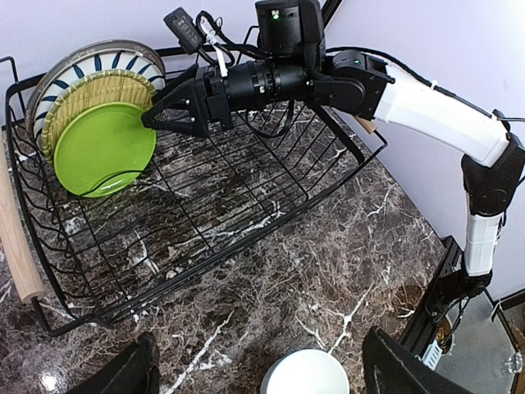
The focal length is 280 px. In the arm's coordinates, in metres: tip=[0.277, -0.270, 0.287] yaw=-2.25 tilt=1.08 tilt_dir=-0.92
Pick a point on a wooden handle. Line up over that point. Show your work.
Wooden handle: pixel (28, 282)
Spot straight below the gripper: (174, 360)
Error right in the picture ≈ -0.120 m
Error up in the picture ≈ 0.023 m
Picture right, in the arm's axes = (cos(yaw), sin(yaw)) = (cos(-2.25), sin(-2.25)) = (-0.628, -0.778)
Picture up, in the arm's axes = (-sin(yaw), cos(yaw)) = (0.778, -0.628)
Move = error right × picture right + error up × picture up = -0.120 × (-0.628, -0.778) + 0.023 × (0.778, -0.628) = (0.093, 0.079) m
Target = tip + move = (0.277, -0.270) + (0.093, 0.079) = (0.370, -0.191) m
Distance to move = √(0.093² + 0.079²) = 0.122 m
Lined up to begin with (within 0.02 m)? 0.122 ≥ 0.02, so no
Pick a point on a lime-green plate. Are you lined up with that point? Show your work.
Lime-green plate: pixel (104, 149)
Spot straight below the gripper: (174, 360)
Error right in the picture ≈ -0.139 m
Error up in the picture ≈ 0.241 m
Picture right, in the arm's axes = (cos(yaw), sin(yaw)) = (cos(-2.25), sin(-2.25)) = (-0.628, -0.778)
Picture up, in the arm's axes = (-sin(yaw), cos(yaw)) = (0.778, -0.628)
Move = error right × picture right + error up × picture up = -0.139 × (-0.628, -0.778) + 0.241 × (0.778, -0.628) = (0.275, -0.043) m
Target = tip + move = (0.277, -0.270) + (0.275, -0.043) = (0.552, -0.313) m
Distance to move = √(0.275² + (-0.043)²) = 0.278 m
Lined up (within 0.02 m)? 0.278 ≥ 0.02, so no
